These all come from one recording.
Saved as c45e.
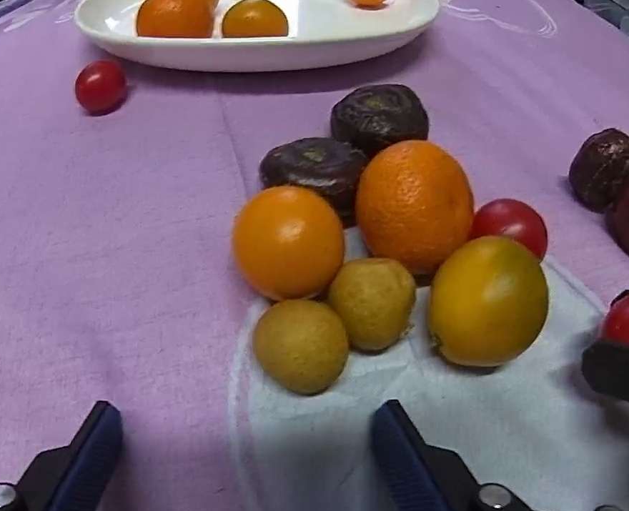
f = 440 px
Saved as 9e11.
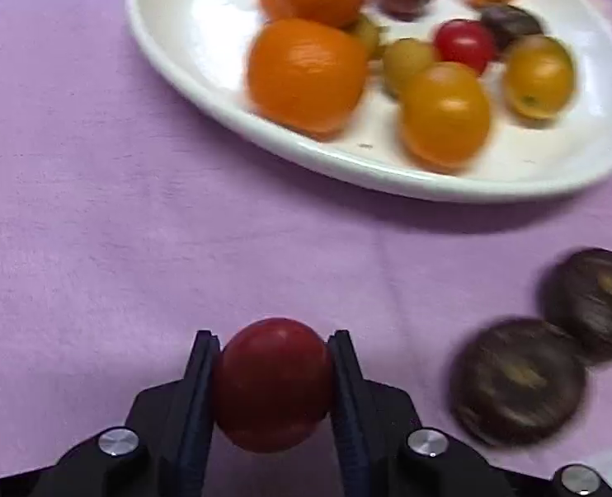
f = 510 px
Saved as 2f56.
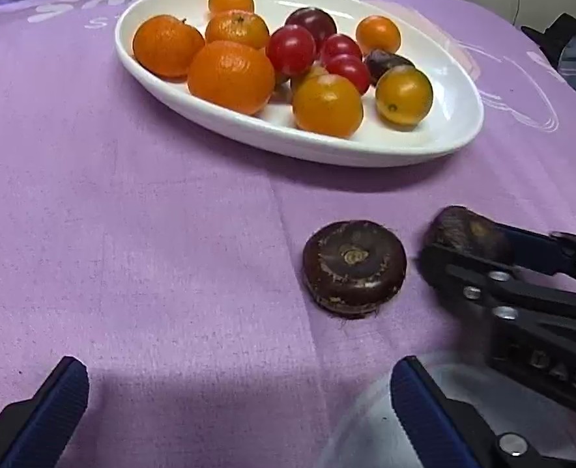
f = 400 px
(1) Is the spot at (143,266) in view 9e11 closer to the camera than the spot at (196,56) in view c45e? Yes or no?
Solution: Yes.
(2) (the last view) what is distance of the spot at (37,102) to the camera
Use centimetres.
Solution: 20.2 centimetres.
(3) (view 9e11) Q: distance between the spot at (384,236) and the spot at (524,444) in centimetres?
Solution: 8.5 centimetres.
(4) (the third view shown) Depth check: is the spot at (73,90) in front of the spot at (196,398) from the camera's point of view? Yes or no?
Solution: No.
